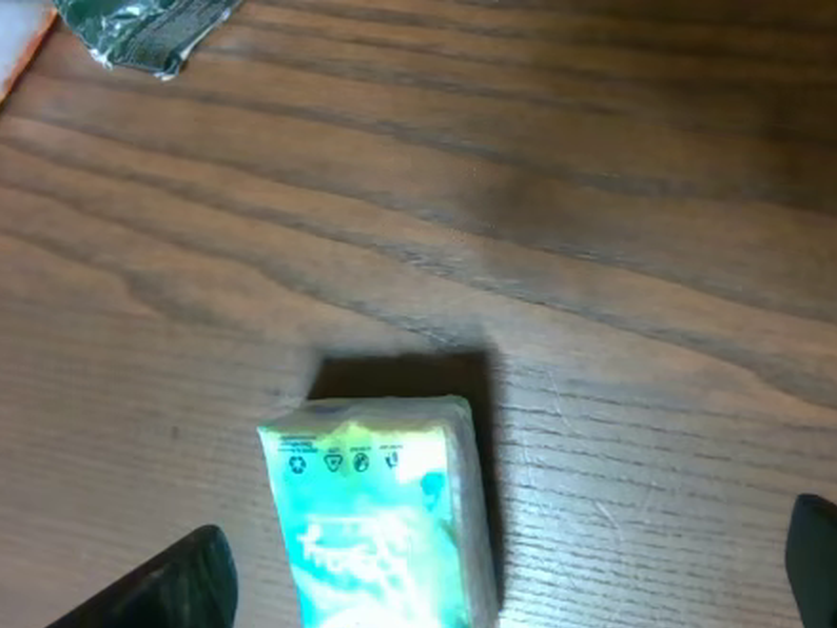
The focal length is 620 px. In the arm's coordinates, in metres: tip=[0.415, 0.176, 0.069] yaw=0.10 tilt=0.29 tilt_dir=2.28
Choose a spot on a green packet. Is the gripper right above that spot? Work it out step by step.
Green packet: at (373, 467)
Spot straight below the gripper: (541, 417)
Error right in the picture ≈ -0.037 m
Error up in the picture ≈ -0.005 m
Picture right, in the arm's axes = (cos(yaw), sin(yaw)) = (cos(0.10), sin(0.10)) = (0.995, 0.100)
Picture up, in the arm's axes = (-sin(yaw), cos(yaw)) = (-0.100, 0.995)
Move = error right × picture right + error up × picture up = -0.037 × (0.995, 0.100) + (-0.005) × (-0.100, 0.995) = (-0.036, -0.009) m
Goal = tip + move = (0.415, 0.176) + (-0.036, -0.009) = (0.379, 0.167) m
Length of the move = √((-0.036)² + (-0.009)²) = 0.037 m
Lined up (within 0.02 m)? 0.037 ≥ 0.02, so no
